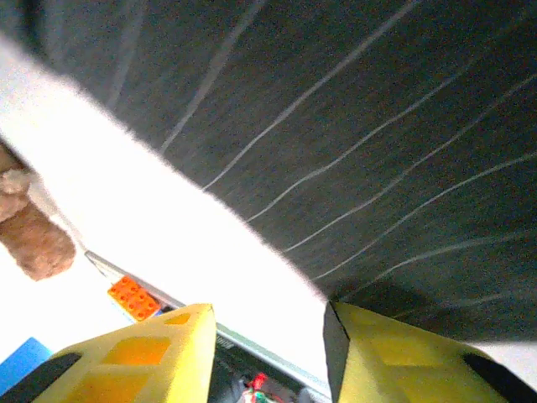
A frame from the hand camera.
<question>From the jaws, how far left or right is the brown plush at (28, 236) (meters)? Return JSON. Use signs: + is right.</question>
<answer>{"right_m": -0.260}</answer>
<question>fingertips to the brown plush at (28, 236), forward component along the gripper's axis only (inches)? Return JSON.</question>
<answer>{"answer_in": 8.9}</answer>
